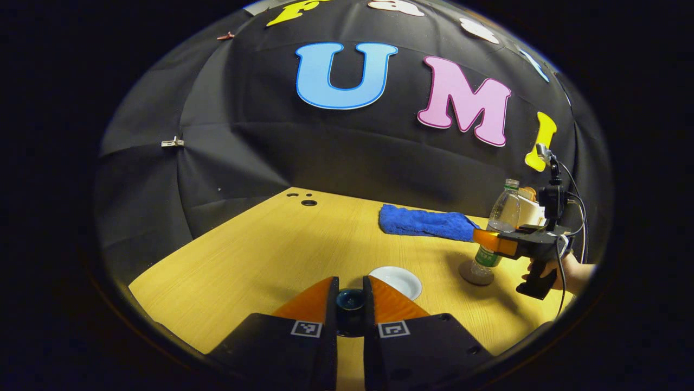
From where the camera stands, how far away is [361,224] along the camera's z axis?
49.1 centimetres

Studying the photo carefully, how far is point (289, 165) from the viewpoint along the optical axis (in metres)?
0.644

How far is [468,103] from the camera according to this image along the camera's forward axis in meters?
0.375

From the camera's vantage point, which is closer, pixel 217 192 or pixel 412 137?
pixel 412 137

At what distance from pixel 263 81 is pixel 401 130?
0.536m

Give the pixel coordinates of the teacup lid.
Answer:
[350,300]

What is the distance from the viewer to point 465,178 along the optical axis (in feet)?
1.734

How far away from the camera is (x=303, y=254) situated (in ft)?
1.059

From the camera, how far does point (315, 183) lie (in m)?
0.678

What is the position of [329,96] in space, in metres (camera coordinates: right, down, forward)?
(-0.065, -0.361, 0.455)

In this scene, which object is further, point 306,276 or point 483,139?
point 483,139

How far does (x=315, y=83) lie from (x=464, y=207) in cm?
74.1

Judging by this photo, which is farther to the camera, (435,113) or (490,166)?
(490,166)

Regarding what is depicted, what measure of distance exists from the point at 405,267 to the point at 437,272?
7.0cm

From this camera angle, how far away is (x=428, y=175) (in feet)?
1.835

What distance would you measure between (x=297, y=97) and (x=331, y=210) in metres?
0.448

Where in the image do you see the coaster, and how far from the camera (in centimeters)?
(476, 273), 25.6 centimeters

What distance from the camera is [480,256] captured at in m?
0.248

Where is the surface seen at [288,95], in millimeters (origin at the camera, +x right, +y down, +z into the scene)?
(-211, -397, 470)
